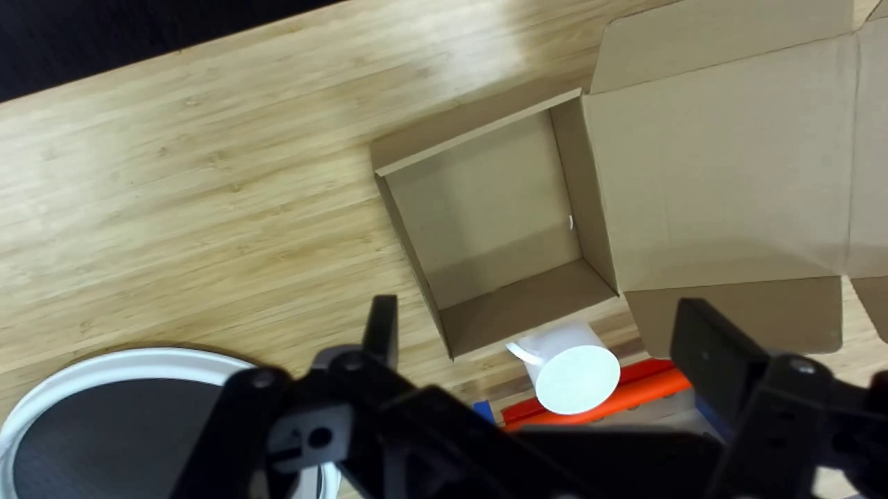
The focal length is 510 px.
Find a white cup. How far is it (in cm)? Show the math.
Pixel: (571, 366)
Opposite edges: (548, 330), (594, 406)
Apparent size = √((594 − 548)² + (406 − 330)²) = 89 px
Physical size ≈ 8.0 cm
Distance from the camera = focal length × physical size ÷ apparent size = 510 × 8.0 ÷ 89 = 45.8 cm
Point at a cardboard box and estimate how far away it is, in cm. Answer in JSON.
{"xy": [729, 118], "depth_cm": 32.1}
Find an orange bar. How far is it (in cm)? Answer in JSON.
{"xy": [664, 383], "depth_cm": 47.1}
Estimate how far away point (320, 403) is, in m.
0.111
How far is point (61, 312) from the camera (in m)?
0.415
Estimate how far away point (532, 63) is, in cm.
38.7
